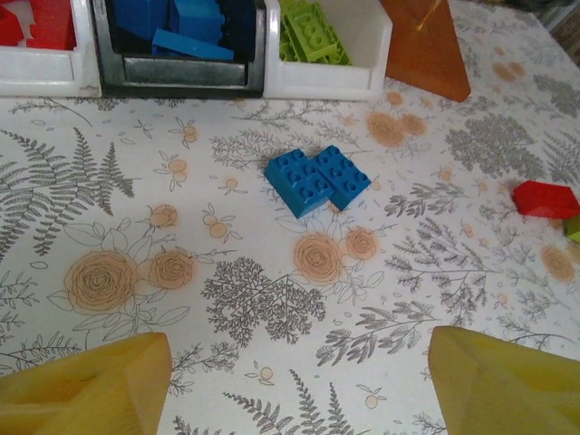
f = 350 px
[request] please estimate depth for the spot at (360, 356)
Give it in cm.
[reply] 24.4 centimetres
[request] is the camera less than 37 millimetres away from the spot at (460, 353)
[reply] nope
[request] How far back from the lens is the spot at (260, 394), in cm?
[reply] 21.3 centimetres
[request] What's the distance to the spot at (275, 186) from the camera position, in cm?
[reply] 28.6 centimetres
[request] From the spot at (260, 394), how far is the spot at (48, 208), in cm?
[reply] 17.9 centimetres
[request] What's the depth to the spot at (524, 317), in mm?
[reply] 305 millimetres
